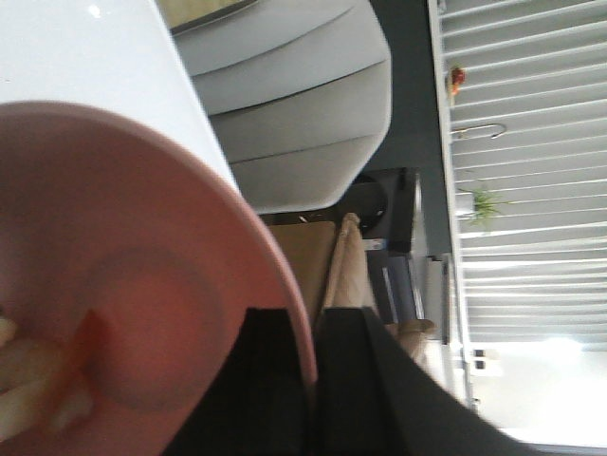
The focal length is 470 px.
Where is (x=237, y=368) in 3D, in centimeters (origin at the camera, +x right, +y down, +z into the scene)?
(-1.2, 2.8, 8.7)

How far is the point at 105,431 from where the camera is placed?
0.510ft

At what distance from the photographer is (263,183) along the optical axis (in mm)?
1093

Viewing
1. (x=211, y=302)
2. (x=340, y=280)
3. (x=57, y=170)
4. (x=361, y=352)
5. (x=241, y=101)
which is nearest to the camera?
(x=361, y=352)

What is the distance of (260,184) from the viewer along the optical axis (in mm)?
1095

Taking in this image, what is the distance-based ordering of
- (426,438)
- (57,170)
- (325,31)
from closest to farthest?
(426,438) → (57,170) → (325,31)

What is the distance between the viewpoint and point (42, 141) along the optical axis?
4.92 inches

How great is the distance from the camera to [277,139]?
1.078 metres

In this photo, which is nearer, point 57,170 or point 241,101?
point 57,170

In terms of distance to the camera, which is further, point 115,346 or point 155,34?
point 155,34

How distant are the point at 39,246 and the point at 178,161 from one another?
6.4 cm

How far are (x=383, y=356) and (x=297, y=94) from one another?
100.9cm

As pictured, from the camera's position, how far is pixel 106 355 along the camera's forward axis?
16.5cm

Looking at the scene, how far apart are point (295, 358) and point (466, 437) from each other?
0.033m

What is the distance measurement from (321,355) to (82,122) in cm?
8.3

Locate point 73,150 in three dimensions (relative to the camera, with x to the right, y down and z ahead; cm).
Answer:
(-6.2, -1.8, 12.9)

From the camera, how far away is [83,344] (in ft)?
0.539

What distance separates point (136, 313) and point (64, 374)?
3.0 cm

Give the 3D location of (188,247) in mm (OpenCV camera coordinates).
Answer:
(-37, 10, 154)

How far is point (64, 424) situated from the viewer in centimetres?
15.5

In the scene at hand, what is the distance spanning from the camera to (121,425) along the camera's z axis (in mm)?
157

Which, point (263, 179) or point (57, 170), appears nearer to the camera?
point (57, 170)

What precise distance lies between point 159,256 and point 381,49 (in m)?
0.989
